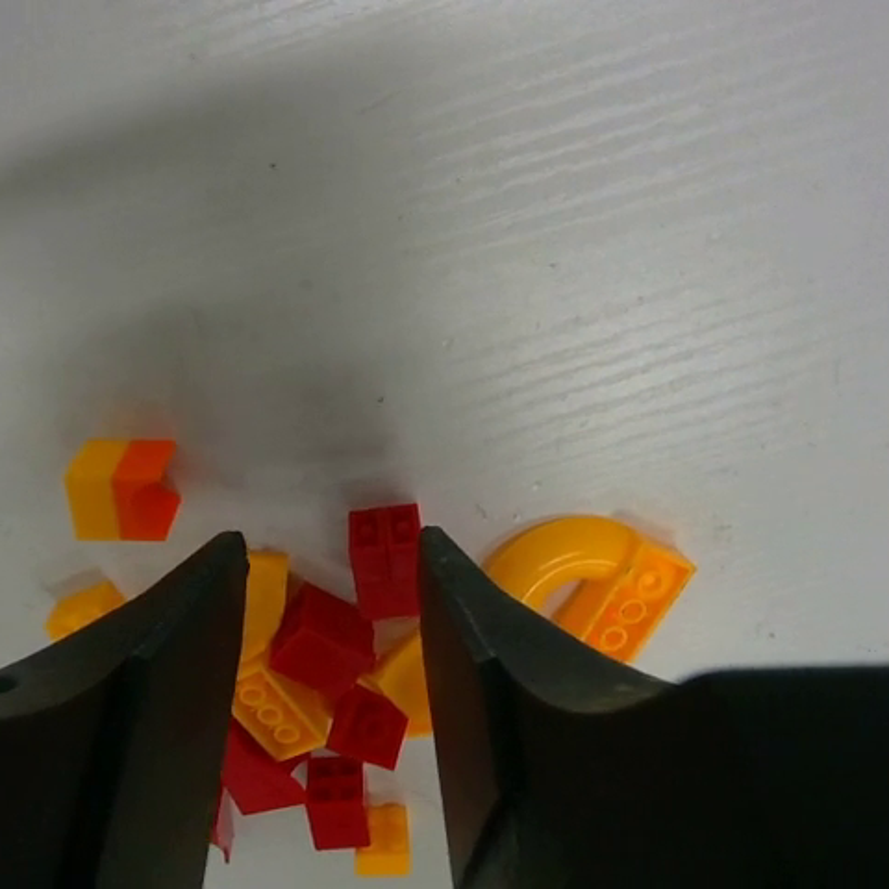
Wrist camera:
Which border of the image, right or left, is farther from the yellow brick near (87, 476)?
Answer:
right
If the arm must approach the small red lego near (336, 804) from the side without crossing over the yellow brick near (87, 476) in the image, should it come from the right or left?
Answer:
right
